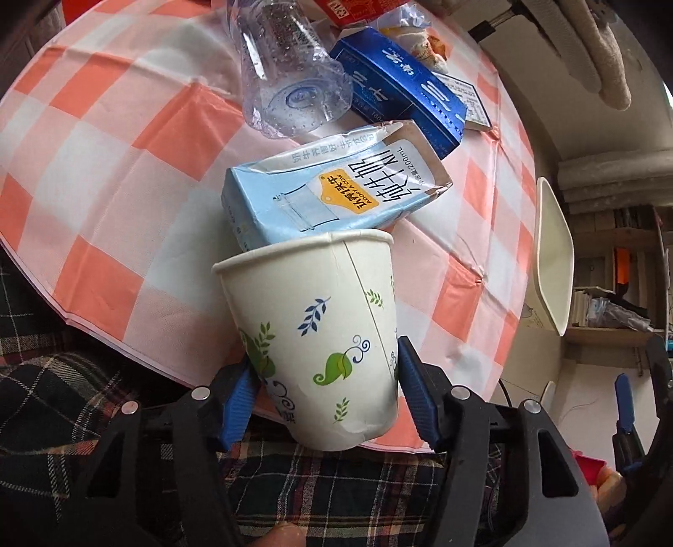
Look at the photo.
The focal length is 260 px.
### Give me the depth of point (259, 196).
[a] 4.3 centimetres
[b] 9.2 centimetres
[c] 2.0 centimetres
[b] 9.2 centimetres

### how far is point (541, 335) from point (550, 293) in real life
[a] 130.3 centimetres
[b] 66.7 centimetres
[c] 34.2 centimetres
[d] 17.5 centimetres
[b] 66.7 centimetres

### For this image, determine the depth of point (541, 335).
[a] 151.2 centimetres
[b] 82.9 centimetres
[b] 82.9 centimetres

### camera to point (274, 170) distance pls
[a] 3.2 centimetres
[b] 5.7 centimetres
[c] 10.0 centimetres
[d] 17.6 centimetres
[c] 10.0 centimetres

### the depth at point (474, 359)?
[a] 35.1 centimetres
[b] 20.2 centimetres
[b] 20.2 centimetres

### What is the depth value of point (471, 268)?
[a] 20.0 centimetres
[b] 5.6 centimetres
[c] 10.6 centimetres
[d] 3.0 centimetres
[a] 20.0 centimetres

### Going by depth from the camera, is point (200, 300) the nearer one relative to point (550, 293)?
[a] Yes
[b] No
[a] Yes

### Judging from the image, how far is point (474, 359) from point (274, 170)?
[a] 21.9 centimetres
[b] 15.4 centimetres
[a] 21.9 centimetres

